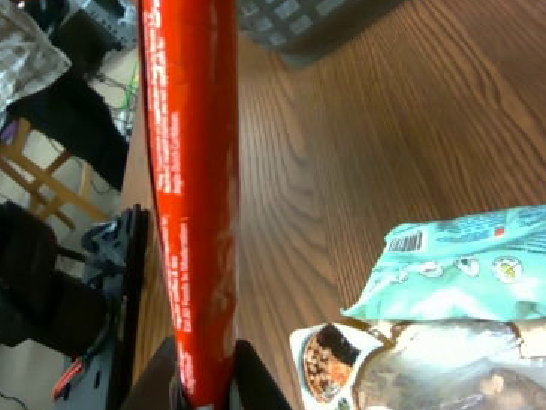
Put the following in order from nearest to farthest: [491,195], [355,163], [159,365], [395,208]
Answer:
[159,365] → [491,195] → [395,208] → [355,163]

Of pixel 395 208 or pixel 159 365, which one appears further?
pixel 395 208

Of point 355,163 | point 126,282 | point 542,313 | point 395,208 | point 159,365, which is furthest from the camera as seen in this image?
point 126,282

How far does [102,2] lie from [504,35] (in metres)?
3.525

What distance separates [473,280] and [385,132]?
18.8 cm

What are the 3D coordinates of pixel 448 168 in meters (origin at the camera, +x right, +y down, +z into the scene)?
(0.119, -0.026, 0.351)

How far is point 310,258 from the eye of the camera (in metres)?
0.374

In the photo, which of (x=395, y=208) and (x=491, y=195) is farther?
(x=395, y=208)

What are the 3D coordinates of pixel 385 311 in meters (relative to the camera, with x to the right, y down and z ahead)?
(0.060, 0.058, 0.277)

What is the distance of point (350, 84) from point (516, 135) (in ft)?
0.558

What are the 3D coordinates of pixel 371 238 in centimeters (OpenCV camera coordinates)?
(6.8, 2.3, 35.3)

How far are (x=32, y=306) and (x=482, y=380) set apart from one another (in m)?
0.301

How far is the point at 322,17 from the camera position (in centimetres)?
47.9

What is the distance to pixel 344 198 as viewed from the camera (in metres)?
0.390

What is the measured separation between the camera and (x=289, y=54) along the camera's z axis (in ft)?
1.795

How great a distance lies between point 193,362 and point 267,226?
348 millimetres

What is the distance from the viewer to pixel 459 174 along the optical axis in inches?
13.52

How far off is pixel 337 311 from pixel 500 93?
193mm

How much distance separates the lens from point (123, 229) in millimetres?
508

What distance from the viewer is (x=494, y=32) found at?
398 mm

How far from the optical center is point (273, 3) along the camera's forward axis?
18.11 inches

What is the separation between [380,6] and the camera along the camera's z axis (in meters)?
0.484

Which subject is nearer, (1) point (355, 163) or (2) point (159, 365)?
(2) point (159, 365)
